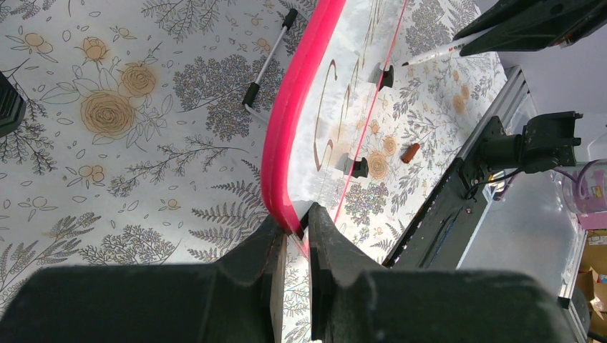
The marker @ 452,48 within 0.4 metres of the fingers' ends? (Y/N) Y.
